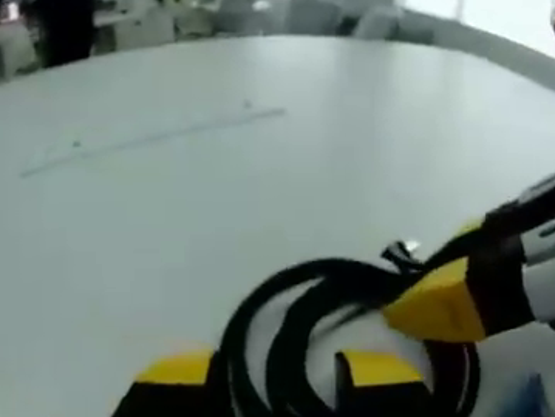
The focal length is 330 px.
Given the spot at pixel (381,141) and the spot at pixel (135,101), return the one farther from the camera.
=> spot at pixel (135,101)
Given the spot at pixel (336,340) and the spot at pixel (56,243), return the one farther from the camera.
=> spot at pixel (56,243)
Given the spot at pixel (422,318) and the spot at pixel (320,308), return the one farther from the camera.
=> spot at pixel (320,308)
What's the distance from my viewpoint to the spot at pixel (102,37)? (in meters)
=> 2.289
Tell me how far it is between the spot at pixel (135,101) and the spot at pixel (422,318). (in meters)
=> 0.406
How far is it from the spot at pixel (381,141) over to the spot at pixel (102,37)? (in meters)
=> 2.927
